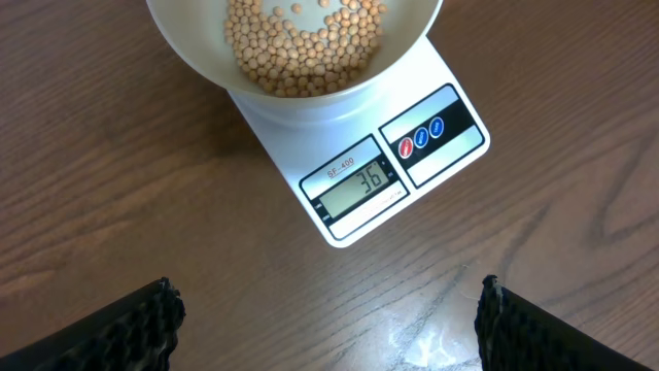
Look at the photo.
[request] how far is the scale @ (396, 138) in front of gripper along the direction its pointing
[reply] 17.4 cm
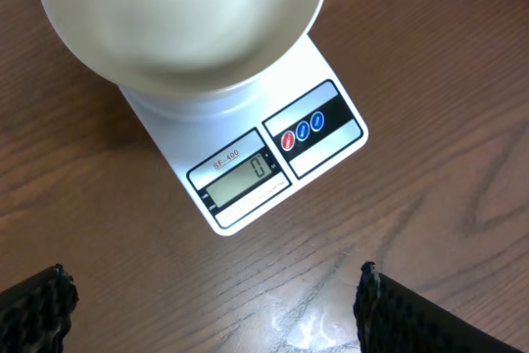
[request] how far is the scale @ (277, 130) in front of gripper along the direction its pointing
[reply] 17.5 cm
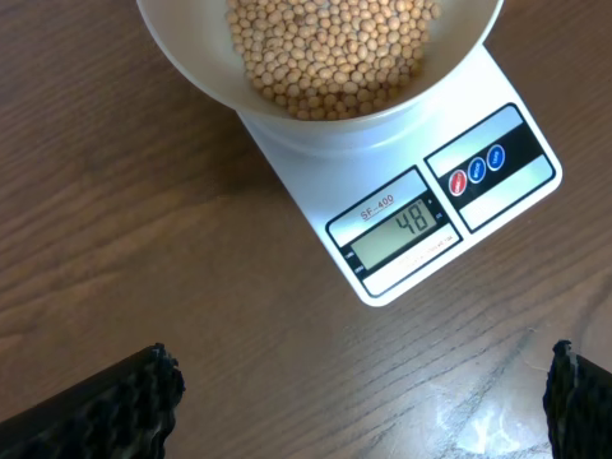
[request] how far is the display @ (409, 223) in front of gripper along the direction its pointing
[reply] 15.9 cm
